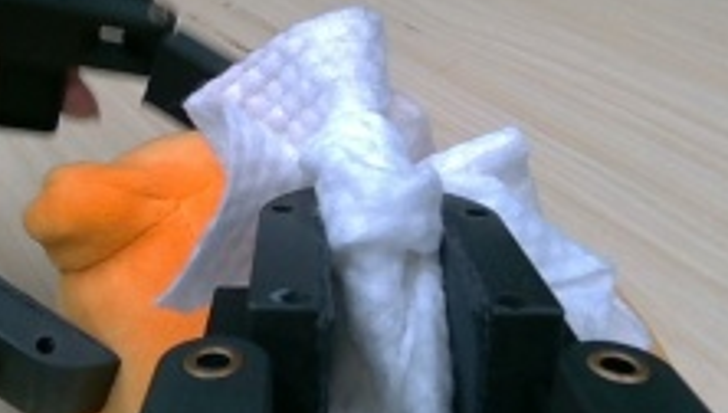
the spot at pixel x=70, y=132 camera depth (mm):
347
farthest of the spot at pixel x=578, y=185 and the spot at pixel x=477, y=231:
spot at pixel x=578, y=185
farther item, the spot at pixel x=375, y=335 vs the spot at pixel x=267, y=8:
spot at pixel x=267, y=8
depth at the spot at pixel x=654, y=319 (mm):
246
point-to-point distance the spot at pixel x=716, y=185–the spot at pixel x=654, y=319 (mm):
80
